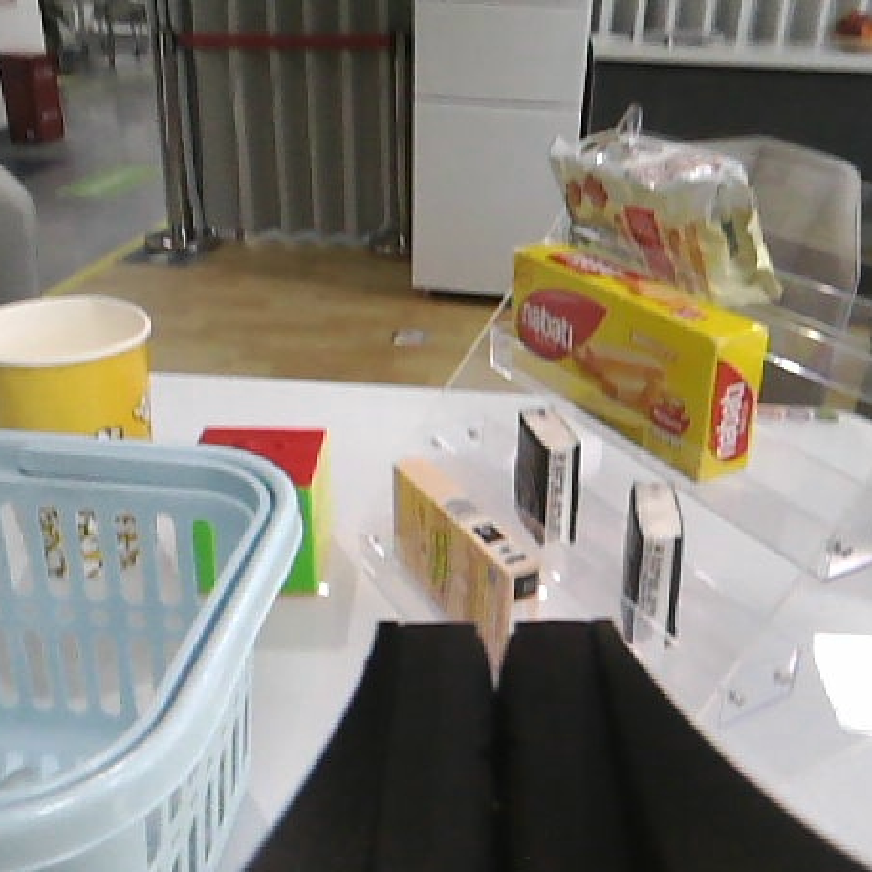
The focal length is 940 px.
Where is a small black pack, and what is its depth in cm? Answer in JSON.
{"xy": [547, 475], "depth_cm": 55.9}
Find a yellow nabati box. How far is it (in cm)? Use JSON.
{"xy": [637, 358], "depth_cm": 53.8}
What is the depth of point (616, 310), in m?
0.546
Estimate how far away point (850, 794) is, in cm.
52.1
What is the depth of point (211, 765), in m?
0.408
